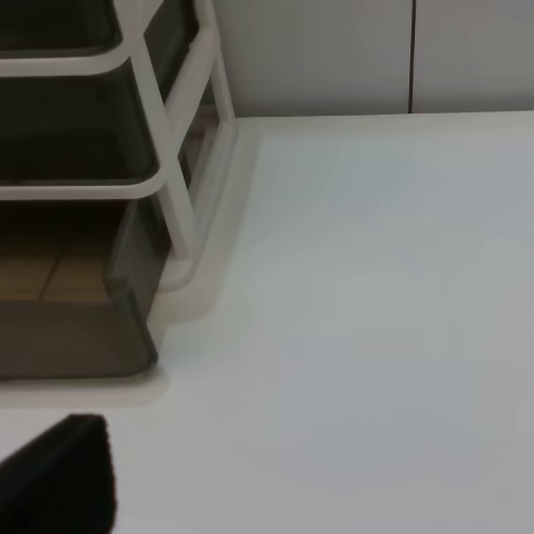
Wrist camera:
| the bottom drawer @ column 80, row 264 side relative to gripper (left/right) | left |
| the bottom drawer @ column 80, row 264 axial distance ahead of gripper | 33.8 centimetres |
